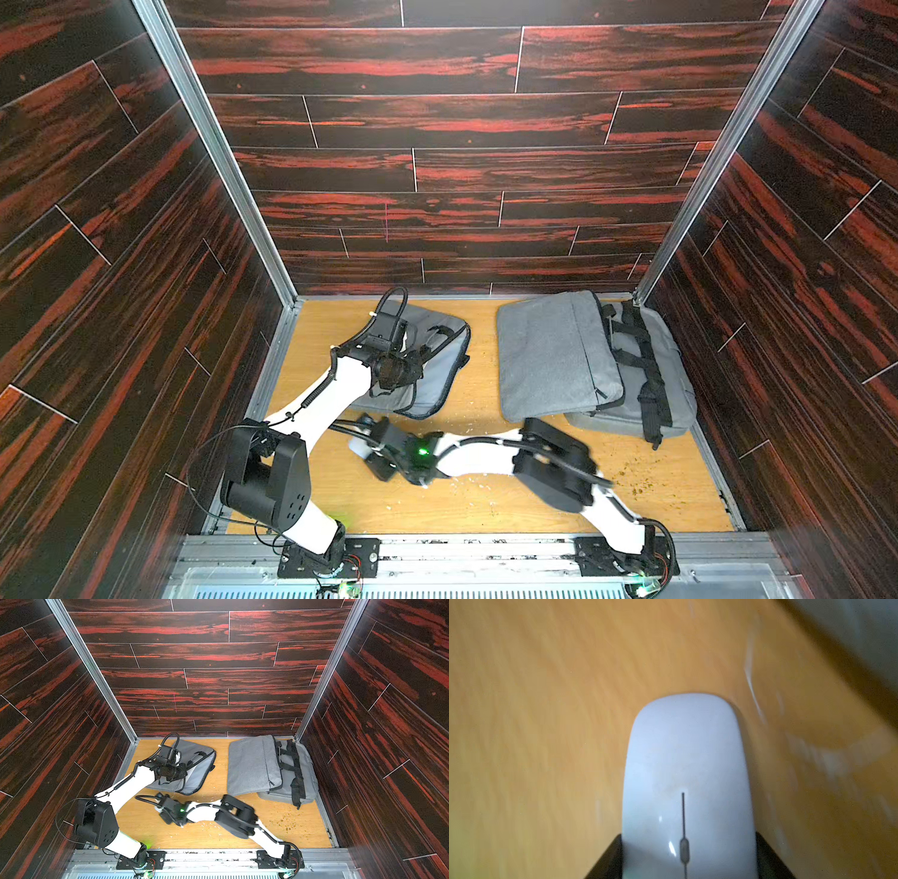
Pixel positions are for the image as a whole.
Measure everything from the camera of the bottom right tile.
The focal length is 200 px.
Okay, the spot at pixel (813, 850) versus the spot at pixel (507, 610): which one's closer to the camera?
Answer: spot at pixel (813, 850)
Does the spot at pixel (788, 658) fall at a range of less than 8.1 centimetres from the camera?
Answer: Nope.
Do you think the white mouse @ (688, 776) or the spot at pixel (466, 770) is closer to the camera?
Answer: white mouse @ (688, 776)
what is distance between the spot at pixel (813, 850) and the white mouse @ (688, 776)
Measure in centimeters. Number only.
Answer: 6.9
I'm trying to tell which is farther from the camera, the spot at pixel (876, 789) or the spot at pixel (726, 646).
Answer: spot at pixel (726, 646)
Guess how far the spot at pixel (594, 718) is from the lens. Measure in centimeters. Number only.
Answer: 13.1
